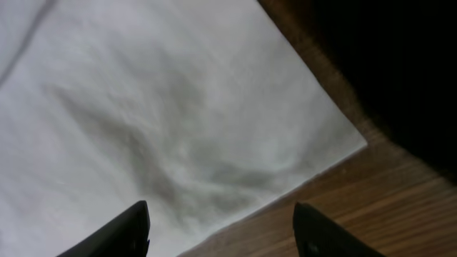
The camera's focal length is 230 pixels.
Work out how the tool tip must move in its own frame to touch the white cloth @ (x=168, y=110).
left by 2.7 centimetres, up by 3.4 centimetres and forward by 3.0 centimetres
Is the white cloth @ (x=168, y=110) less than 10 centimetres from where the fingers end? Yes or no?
yes
